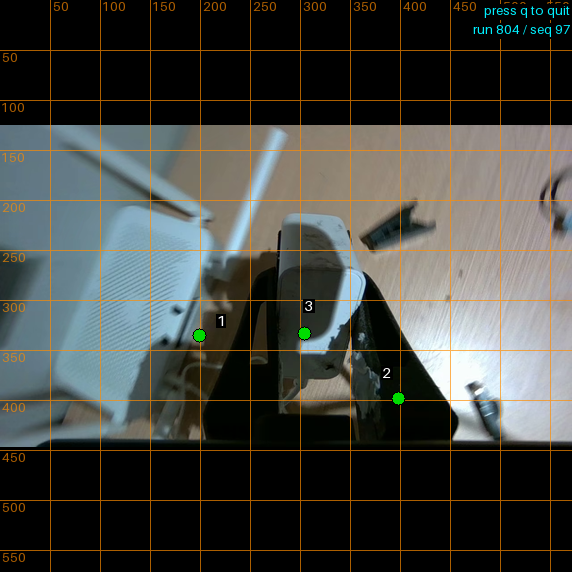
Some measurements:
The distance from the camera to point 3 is 108 millimeters.
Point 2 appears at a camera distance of 71 millimeters.
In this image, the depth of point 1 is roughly 325 millimeters.
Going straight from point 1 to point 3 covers 244 millimeters.
